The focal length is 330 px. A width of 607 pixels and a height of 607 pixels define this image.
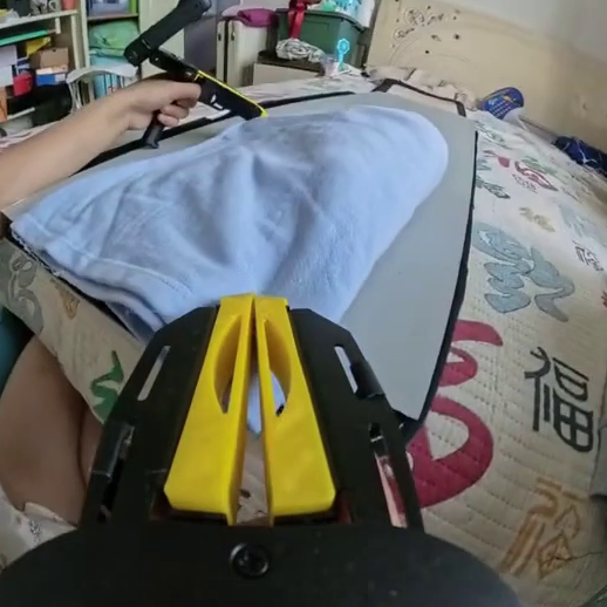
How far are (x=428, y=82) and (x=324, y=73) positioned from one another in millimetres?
735

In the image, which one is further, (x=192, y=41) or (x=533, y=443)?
(x=192, y=41)

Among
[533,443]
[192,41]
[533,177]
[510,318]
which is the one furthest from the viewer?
[192,41]

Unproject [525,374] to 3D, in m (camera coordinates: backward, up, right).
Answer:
(-0.279, -0.066, 0.215)

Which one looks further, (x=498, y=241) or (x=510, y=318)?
(x=498, y=241)

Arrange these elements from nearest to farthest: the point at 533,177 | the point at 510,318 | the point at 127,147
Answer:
the point at 510,318
the point at 127,147
the point at 533,177

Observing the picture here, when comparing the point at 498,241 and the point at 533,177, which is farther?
the point at 533,177

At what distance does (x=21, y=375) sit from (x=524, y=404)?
0.56 meters

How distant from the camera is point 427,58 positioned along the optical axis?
2089 millimetres

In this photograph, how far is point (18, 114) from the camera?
175.4 cm

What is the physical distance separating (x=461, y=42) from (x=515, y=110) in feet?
2.18

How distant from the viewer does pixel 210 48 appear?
285.2 centimetres

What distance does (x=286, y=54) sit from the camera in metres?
2.06

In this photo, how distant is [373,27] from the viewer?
2157 millimetres

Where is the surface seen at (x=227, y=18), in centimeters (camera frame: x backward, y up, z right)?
(-217.5, 246.5, -55.2)

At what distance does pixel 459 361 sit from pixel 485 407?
48 millimetres

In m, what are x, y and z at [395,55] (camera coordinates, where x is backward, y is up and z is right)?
(-2.178, 1.948, 0.800)

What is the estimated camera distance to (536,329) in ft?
1.07

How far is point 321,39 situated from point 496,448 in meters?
2.80

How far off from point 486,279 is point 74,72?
268.0 centimetres

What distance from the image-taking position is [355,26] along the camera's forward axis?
6.830 ft

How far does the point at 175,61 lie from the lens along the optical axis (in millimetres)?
386

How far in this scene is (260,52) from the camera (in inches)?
86.28
